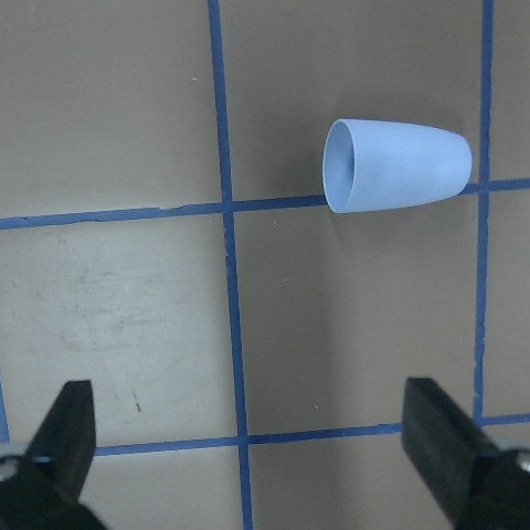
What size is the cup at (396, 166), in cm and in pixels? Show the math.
Real span ≈ 12.0 cm
Opposite edges: (322, 166), (470, 166)
Span in the image = 470 - 322 = 148 px
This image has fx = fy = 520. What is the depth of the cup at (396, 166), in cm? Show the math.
Depth = focal length · real span / span in the image = 520 · 12.0 / 148 = 42.2 cm
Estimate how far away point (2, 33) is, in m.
0.448
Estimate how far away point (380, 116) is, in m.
0.468
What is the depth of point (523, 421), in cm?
52.5
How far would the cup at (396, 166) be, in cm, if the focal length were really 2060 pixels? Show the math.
Depth = focal length · real span / span in the image = 2060 · 12.0 / 148 = 167.0 cm
